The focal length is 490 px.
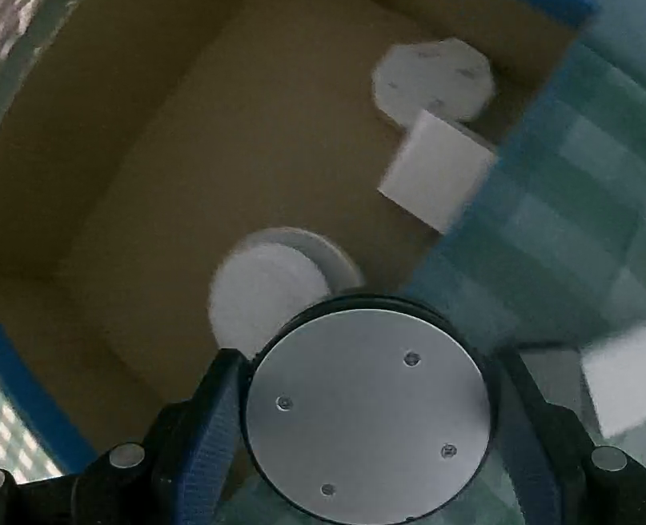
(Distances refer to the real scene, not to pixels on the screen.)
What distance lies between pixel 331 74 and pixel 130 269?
186 millimetres

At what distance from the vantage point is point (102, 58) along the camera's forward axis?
26.0cm

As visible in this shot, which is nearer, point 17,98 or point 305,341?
point 305,341

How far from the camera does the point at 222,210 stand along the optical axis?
1.015ft

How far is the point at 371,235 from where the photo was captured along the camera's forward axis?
284 mm

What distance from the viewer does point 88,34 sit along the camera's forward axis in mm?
239

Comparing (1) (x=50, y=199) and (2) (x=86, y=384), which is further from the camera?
(1) (x=50, y=199)

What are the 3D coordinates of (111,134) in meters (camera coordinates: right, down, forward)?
(-0.146, -0.085, 0.309)

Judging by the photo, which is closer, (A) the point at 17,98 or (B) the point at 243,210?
(A) the point at 17,98

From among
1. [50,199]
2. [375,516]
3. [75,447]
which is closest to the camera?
[375,516]

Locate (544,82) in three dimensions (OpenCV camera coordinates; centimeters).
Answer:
(12.1, -9.9, 24.0)

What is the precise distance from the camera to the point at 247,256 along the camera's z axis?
225 millimetres

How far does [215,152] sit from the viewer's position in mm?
315

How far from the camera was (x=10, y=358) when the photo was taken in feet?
0.743

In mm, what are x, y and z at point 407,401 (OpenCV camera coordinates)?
(19, 32, 108)

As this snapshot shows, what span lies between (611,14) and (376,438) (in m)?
0.263

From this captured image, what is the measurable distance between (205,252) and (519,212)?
0.193 m

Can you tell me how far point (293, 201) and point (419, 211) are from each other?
83 millimetres

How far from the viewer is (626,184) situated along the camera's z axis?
9.76 inches

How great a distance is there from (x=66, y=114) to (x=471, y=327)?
0.272 m

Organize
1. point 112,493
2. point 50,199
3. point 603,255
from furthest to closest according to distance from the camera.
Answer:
1. point 50,199
2. point 603,255
3. point 112,493

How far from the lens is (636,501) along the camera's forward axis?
0.191ft

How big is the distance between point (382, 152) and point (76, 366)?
22.6 cm
